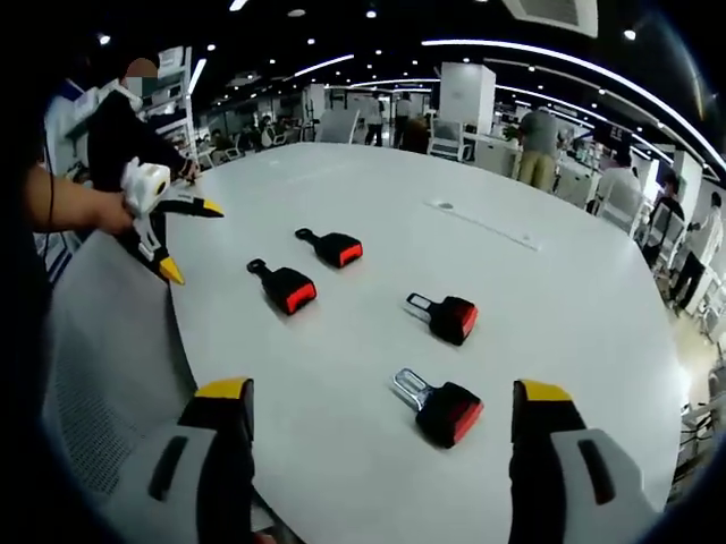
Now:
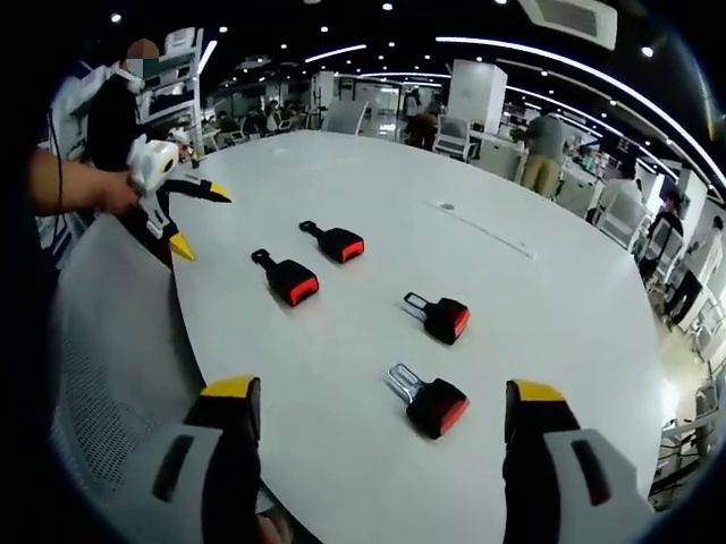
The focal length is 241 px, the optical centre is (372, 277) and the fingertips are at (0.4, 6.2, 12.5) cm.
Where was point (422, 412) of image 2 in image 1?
[433, 419]
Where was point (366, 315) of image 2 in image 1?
[368, 319]
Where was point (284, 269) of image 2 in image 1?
[280, 277]
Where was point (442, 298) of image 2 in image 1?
[447, 297]
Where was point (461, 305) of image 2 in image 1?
[467, 302]
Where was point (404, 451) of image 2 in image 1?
[414, 461]
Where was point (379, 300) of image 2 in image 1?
[380, 303]
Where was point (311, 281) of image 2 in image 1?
[308, 288]
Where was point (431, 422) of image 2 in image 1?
[443, 429]
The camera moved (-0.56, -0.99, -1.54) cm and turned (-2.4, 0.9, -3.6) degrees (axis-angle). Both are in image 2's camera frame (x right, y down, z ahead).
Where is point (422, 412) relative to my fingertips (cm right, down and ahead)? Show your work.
Match in image 1: (433, 419)
Lens distortion: too large to triangulate
Depth by eye ≈ 18.9 cm
Right of the camera ≈ 4.6 cm
Down from the camera ≈ 12.2 cm
Offset = (right, down, depth) - fingertips = (4.6, 12.2, 18.9) - (0.4, 6.2, 12.5) = (4.2, 6.0, 6.4) cm
Is that point where the fingertips would close? no
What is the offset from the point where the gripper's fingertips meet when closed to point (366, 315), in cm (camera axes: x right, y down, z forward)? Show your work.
Match in image 1: (368, 319)
Lens distortion: small
With the camera's turn undone = (368, 319) rotated by (2.4, -0.9, 3.6) degrees = (362, 308)
Shift in y = 308 - 315 = -7 px, too small to triangulate
Depth by eye ≈ 30.4 cm
Right of the camera = (x - centre x) * depth / focal length = (366 - 372) * 30.4 / 241 = -0.8 cm
Down from the camera = (y - centre y) * depth / focal length = (315 - 277) * 30.4 / 241 = 4.8 cm
Offset = (right, down, depth) - fingertips = (-0.8, 4.8, 30.4) - (0.4, 6.2, 12.5) = (-1.2, -1.4, 17.9) cm
Is that point where the fingertips would close? no
